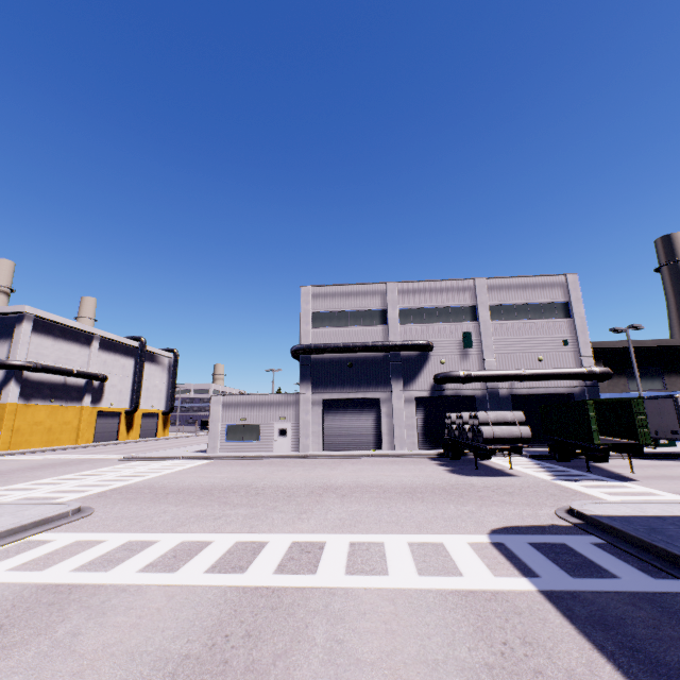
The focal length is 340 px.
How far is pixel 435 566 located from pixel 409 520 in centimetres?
323

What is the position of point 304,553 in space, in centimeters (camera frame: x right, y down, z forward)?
(-80, 479, 765)

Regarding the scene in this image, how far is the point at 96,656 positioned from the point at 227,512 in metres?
6.97

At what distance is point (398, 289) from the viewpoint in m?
31.5

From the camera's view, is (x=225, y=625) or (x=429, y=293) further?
(x=429, y=293)

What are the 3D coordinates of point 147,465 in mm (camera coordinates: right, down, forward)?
(-13418, 8760, 23656)

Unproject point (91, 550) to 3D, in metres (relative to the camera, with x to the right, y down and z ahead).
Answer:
(-5.85, 4.97, 8.02)

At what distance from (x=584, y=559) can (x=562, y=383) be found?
2552 cm

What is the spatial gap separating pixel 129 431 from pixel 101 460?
102 ft

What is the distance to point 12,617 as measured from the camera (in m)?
5.29

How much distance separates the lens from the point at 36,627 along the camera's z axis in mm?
5027

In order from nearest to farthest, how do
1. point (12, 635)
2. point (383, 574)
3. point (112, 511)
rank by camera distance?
point (12, 635) → point (383, 574) → point (112, 511)

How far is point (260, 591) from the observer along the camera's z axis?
5.97 meters

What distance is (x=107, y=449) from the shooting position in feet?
127

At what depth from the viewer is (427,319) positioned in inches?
1213

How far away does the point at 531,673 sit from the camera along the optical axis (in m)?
3.95

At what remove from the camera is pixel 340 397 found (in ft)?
97.4

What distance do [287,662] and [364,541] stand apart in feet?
14.4

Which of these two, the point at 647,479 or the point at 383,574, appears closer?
the point at 383,574

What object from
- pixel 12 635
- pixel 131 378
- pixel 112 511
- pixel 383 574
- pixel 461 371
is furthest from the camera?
pixel 131 378

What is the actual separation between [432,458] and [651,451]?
51.6ft

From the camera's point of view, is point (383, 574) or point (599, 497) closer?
point (383, 574)

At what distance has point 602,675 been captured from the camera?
3.90m
